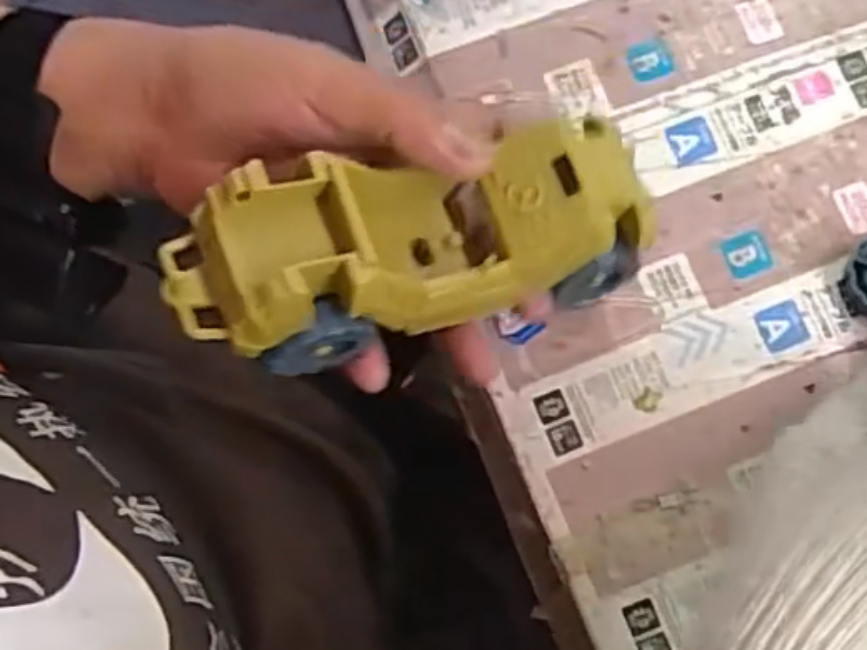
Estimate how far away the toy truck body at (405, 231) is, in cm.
33.9
